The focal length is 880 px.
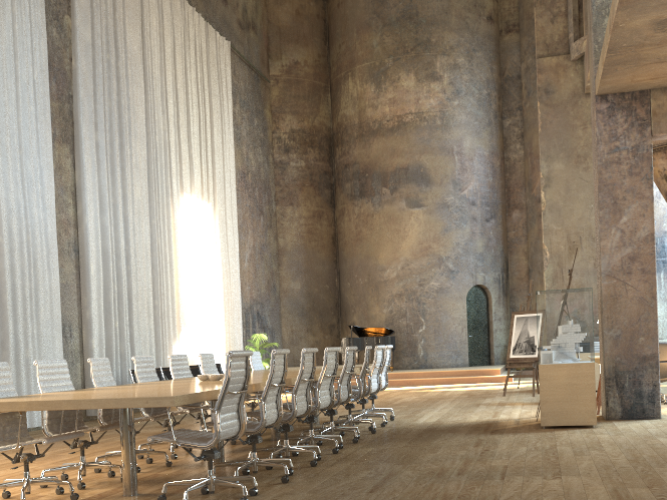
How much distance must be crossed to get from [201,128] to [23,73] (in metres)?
7.09

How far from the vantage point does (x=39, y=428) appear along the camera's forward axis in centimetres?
1275

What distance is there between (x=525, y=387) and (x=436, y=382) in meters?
3.41

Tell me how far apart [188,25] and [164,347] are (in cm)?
732

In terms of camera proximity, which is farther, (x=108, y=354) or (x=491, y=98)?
(x=491, y=98)

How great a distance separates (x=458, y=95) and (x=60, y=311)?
15.1m

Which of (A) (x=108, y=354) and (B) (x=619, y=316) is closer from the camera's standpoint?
(B) (x=619, y=316)

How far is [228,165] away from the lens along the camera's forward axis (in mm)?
21697

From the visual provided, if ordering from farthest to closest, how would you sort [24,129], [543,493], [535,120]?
[535,120], [24,129], [543,493]

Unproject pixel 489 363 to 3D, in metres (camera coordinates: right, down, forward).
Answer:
(4.45, 3.23, 25.12)

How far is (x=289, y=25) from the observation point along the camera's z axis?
2691cm

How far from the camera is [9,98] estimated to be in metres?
12.7

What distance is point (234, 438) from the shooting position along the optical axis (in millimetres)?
6053

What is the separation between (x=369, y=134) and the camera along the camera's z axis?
2566 centimetres

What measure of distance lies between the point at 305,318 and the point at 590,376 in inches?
656

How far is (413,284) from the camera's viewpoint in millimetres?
24710

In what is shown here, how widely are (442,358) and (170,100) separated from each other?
417 inches

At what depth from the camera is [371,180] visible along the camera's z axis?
1005 inches

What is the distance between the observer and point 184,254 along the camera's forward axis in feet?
60.8

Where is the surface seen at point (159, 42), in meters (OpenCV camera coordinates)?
(-3.49, -4.11, 18.27)

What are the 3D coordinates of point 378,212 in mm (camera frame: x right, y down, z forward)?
(1256, -1005, 25308)

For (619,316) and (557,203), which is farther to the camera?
(557,203)

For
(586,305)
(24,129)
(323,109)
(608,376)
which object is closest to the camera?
(608,376)
